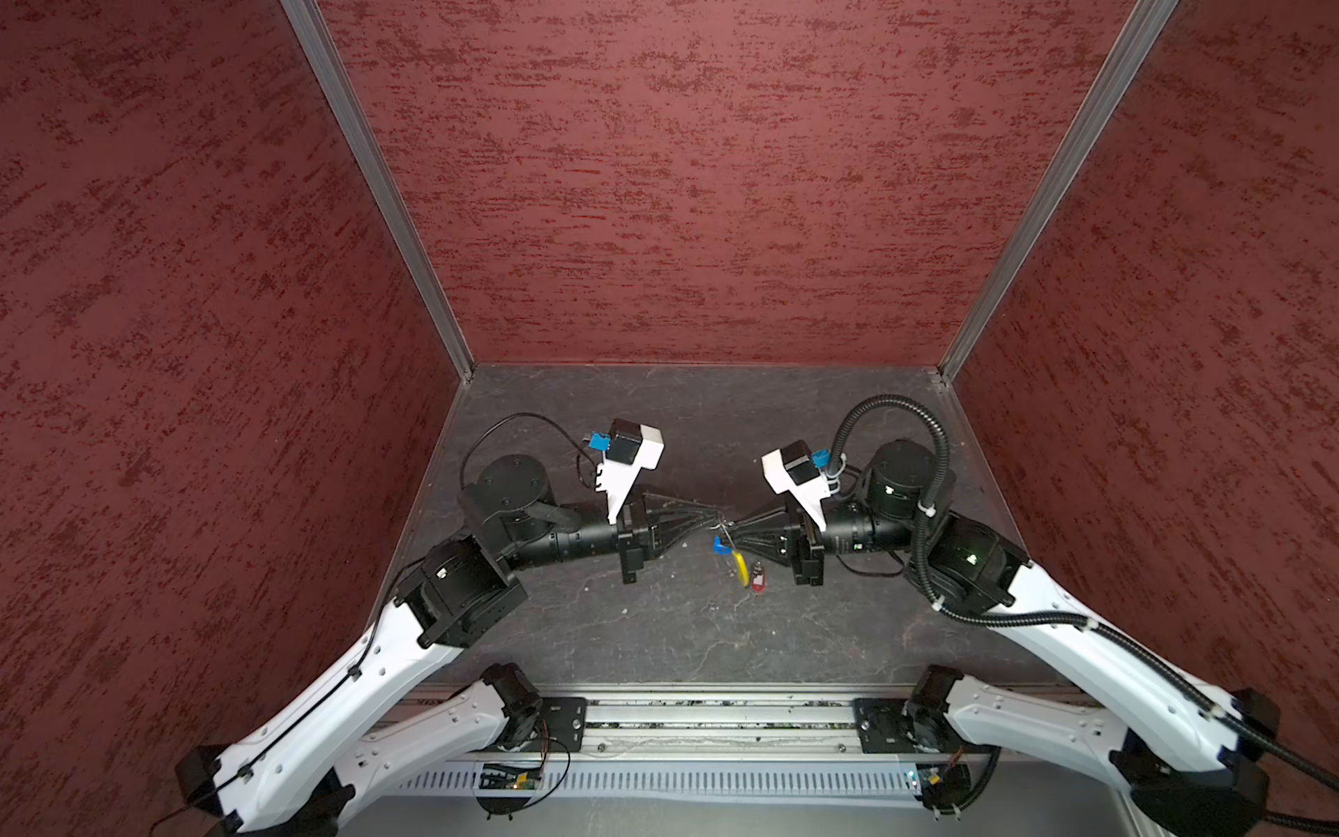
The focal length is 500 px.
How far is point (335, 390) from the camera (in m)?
0.813
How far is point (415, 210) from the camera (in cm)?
96.6
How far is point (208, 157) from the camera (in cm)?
59.3
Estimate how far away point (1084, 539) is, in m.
0.853
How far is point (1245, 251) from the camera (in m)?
0.612
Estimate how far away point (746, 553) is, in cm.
94.0
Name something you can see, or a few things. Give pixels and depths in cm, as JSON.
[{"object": "white slotted cable duct", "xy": [561, 782], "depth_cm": 69.8}, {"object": "aluminium mounting rail", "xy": [619, 727], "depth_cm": 76.7}]
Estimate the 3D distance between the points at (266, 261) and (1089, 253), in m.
1.256
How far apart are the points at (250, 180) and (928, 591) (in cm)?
92.7
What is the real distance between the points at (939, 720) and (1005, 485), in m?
0.605
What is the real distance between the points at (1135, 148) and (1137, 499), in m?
0.531
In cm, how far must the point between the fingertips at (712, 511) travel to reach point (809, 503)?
9.7
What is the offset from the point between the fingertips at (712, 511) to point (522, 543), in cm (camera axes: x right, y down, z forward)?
-16.9, 1.2, -7.9
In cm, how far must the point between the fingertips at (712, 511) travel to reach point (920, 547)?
20.4
